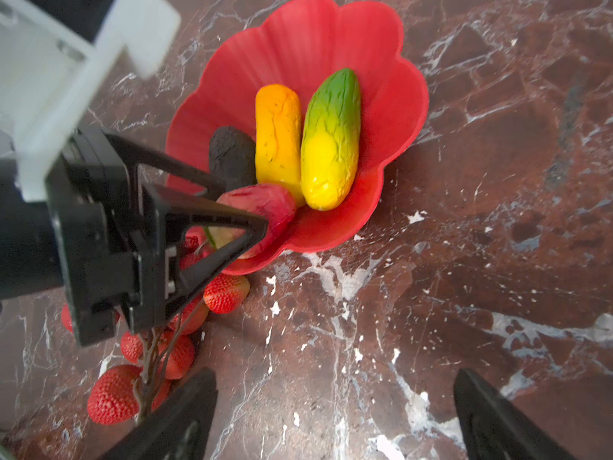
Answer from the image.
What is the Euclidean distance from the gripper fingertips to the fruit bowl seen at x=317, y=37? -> 11.2 in, roughly.
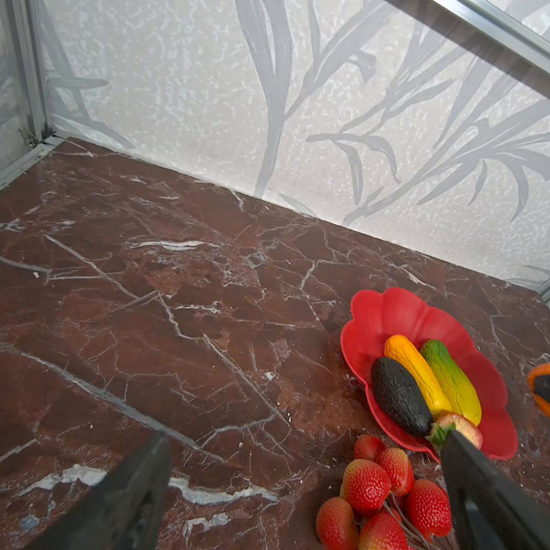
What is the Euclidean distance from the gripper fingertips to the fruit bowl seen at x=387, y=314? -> 16.3 in, roughly.
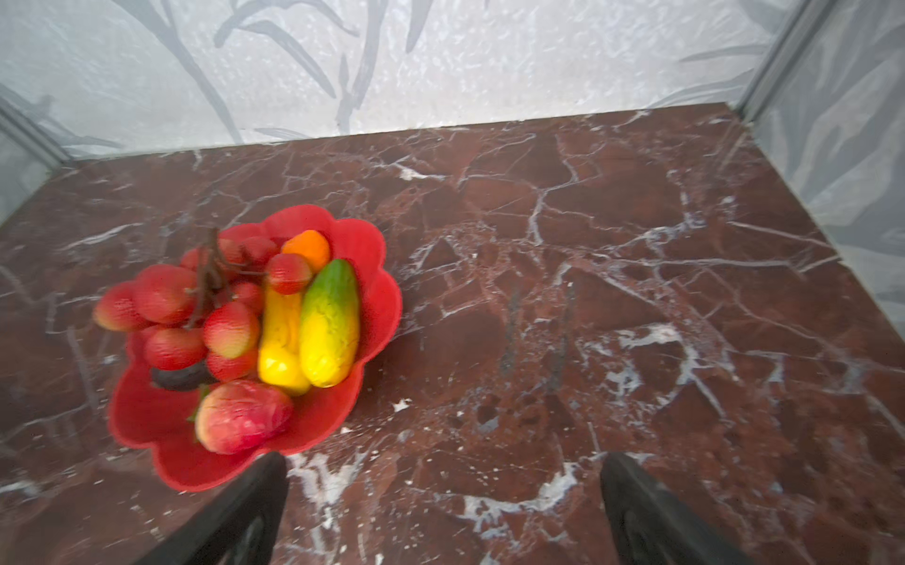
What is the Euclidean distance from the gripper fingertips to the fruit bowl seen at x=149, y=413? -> 11.8 in, roughly.
